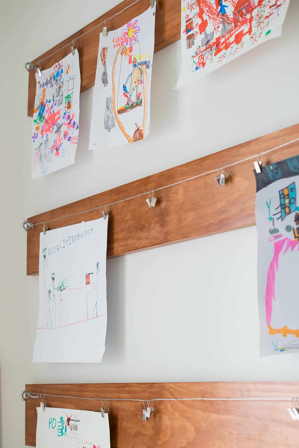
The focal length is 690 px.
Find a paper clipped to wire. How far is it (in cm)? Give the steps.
Position in the image: (71, 294)
Edges: (66, 361), (78, 224)
Size in the image = √((78 - 66)² + (361 - 224)²) = 138 px
True size ≈ 27.5 cm
Distance = focal length × true size / size in the image = 690 × 27.5 / 138 = 137.5 cm
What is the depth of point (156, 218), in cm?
125.5
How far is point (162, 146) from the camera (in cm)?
129.5
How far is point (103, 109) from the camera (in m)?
1.361
